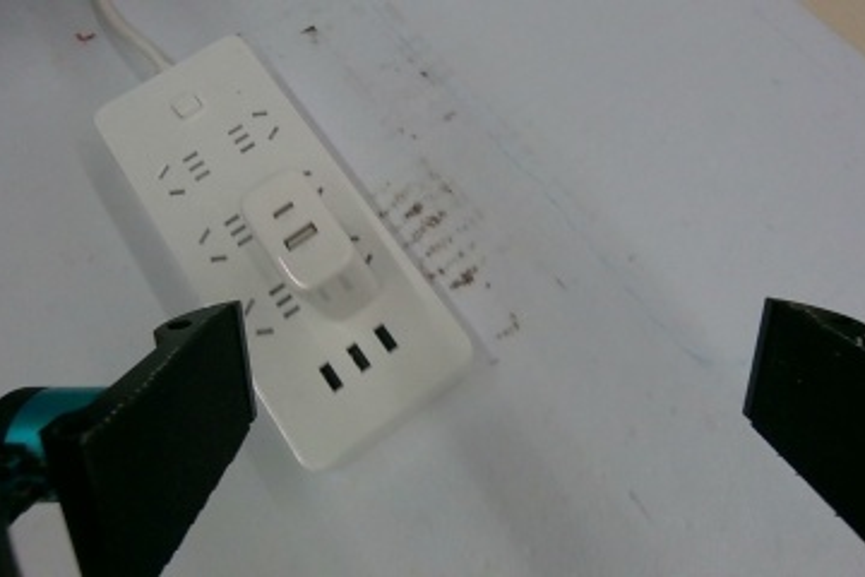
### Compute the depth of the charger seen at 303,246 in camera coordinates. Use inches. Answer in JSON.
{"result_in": 9.1}

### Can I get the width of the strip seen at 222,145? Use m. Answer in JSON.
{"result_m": 0.086}

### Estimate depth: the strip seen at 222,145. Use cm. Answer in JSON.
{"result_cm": 25.5}

